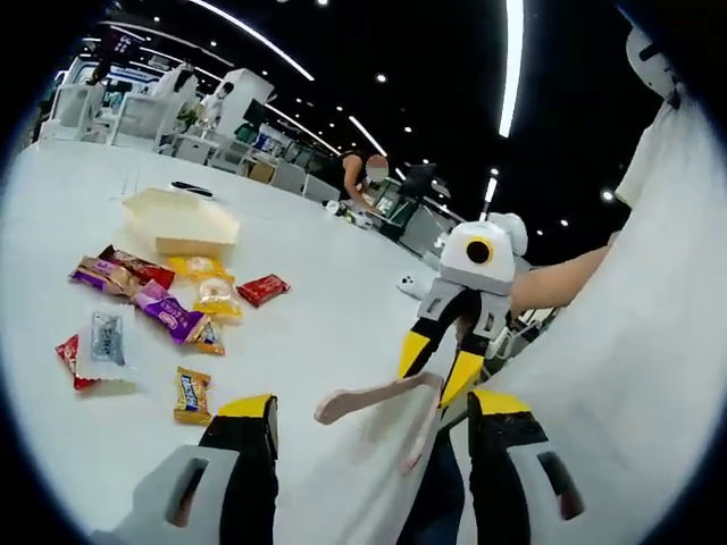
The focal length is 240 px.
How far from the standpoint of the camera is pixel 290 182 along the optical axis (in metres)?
3.62

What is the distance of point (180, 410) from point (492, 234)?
28.2 cm

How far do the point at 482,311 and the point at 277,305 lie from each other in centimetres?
23.6

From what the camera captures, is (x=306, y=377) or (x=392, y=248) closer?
(x=306, y=377)

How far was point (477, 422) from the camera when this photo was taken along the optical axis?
82 mm

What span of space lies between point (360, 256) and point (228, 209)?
1.473ft

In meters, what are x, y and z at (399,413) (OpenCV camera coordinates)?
(0.033, 0.141, 0.231)

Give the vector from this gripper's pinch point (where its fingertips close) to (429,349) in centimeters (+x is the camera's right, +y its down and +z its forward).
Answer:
(5.3, 0.4, 6.4)

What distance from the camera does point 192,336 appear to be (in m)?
0.15

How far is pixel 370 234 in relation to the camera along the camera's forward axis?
1.55 m

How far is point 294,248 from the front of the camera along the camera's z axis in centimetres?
51.4

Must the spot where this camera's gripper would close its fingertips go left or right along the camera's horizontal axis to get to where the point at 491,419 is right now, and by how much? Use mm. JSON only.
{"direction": "right", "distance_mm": 52}

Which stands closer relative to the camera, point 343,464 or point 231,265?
point 343,464

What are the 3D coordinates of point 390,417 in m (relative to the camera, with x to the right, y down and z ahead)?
(0.023, 0.138, 0.220)

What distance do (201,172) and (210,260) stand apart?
2.326 ft

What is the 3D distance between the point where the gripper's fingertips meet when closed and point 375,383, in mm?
151

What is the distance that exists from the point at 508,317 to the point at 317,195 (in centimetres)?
172.2

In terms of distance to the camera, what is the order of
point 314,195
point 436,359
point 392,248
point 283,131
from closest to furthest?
1. point 436,359
2. point 392,248
3. point 314,195
4. point 283,131

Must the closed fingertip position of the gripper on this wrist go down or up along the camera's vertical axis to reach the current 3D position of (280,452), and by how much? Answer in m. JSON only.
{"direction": "down", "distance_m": 0.065}

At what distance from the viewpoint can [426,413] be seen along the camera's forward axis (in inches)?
9.89

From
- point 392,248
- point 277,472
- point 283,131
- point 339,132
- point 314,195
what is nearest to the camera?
point 277,472

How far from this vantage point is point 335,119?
4272mm

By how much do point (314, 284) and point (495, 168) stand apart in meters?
4.14

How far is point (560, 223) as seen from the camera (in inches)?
124.81

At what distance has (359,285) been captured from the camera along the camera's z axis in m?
0.53

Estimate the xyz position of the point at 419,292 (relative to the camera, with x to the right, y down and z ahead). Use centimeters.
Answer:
(15.4, 2.8, 70.9)
